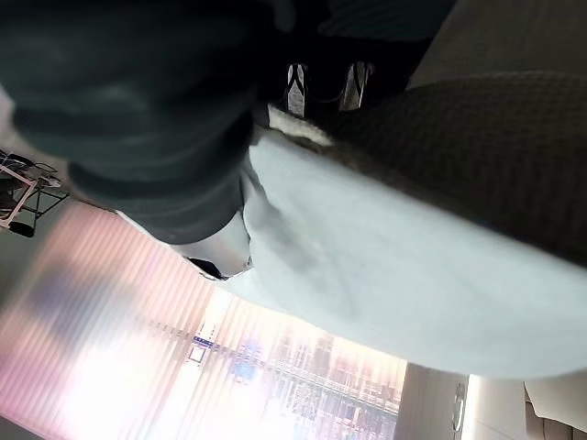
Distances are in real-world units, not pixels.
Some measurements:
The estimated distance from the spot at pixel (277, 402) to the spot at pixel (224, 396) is 30.2 cm.
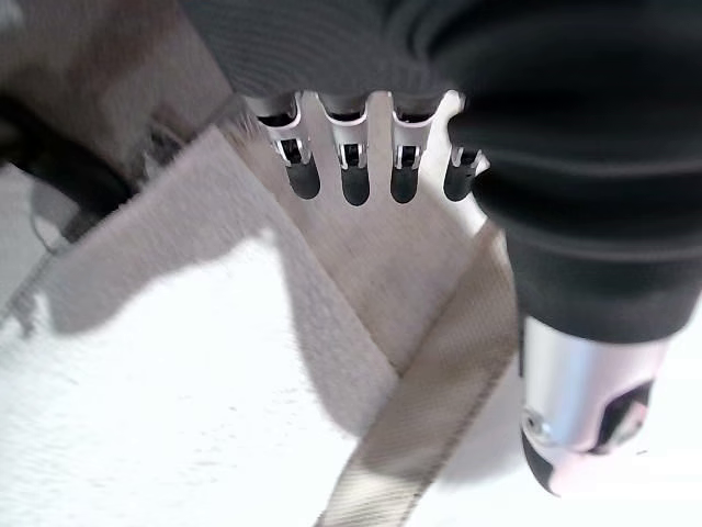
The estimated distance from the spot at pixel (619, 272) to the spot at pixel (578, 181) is 4.2 cm.
